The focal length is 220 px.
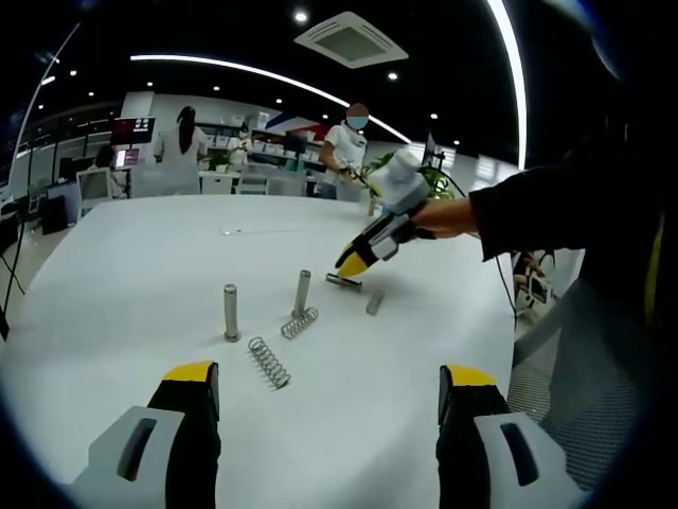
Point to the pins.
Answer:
[230, 312]

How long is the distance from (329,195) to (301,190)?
4.818ft

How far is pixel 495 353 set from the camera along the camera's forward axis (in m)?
0.246

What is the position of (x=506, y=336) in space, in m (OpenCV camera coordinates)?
(0.307, 0.128, 0.293)

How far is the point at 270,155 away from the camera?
4.898 metres

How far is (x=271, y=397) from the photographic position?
151mm

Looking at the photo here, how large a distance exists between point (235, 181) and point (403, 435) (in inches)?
123.73

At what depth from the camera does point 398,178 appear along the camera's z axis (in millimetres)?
270

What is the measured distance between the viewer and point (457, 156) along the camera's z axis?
4.493 m

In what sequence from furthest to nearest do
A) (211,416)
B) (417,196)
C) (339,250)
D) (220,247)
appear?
(339,250) > (220,247) > (417,196) > (211,416)

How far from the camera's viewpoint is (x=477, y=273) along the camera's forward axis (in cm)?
62.4

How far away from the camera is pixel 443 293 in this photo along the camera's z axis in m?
0.413

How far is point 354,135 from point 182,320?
1.707 meters

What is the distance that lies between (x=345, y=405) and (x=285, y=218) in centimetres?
63.0

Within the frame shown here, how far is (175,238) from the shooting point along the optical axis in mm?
387

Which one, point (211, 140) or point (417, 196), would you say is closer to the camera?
point (417, 196)

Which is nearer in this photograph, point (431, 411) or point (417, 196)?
point (431, 411)

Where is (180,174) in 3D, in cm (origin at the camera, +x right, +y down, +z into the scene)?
(-85.2, -50.1, 96.6)
